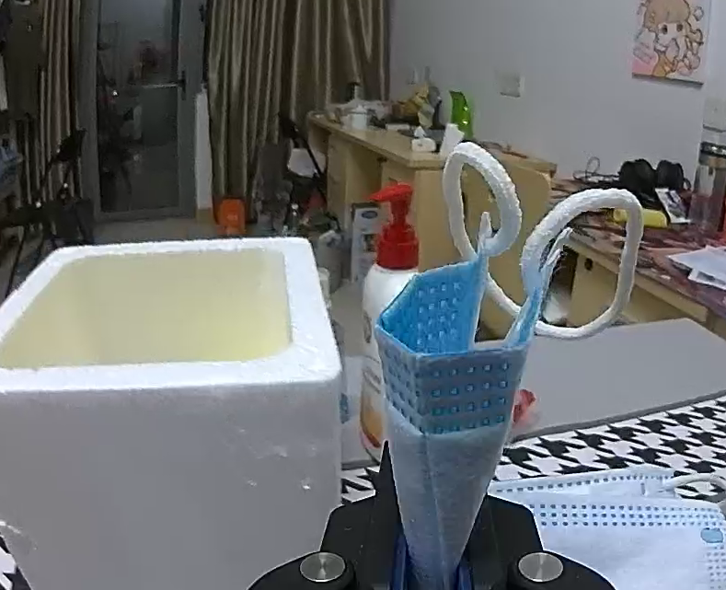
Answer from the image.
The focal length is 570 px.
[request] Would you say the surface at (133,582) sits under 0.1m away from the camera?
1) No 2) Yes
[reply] 1
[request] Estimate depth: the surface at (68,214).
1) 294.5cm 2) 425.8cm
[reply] 1
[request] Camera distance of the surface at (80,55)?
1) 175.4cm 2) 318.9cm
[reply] 2
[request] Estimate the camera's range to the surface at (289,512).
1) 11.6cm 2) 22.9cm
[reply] 2
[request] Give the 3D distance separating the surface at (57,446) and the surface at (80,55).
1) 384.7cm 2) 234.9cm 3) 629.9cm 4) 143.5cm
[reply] 1
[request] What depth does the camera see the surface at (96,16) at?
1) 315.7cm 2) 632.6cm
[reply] 1
